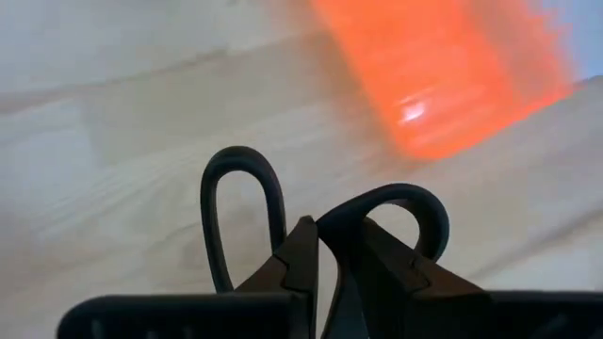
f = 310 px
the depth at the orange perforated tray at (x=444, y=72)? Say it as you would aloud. Nine inches
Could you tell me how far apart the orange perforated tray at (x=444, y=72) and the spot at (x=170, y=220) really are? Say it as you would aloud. Eight inches
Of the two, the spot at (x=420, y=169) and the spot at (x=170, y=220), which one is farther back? The spot at (x=420, y=169)
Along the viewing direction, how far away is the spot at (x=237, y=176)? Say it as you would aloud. Seven inches
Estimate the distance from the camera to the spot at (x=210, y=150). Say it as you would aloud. Seven inches
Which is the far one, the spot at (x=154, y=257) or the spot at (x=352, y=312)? The spot at (x=154, y=257)
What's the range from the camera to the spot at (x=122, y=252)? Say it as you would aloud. Six inches
